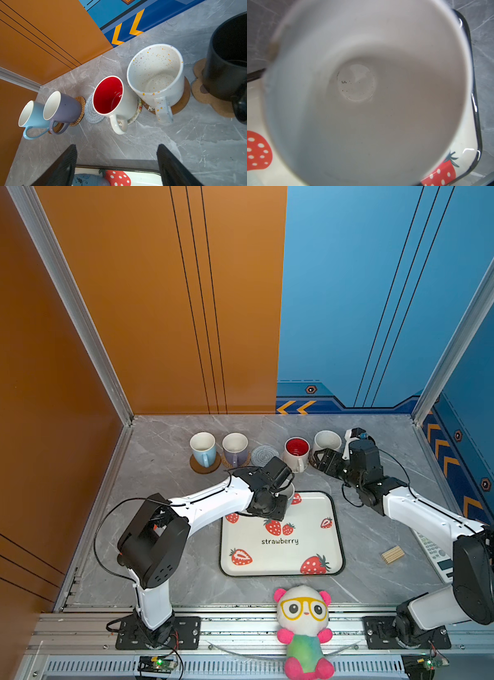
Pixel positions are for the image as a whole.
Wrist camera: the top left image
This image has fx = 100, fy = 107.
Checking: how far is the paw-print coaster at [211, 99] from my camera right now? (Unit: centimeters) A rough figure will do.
20 centimeters.
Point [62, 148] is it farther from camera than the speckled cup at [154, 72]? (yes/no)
Yes.
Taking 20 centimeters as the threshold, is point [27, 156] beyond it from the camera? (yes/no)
Yes.
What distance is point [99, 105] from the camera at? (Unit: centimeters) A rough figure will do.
25 centimeters.
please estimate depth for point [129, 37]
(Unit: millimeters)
415 millimeters.
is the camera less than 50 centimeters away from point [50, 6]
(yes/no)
Yes.
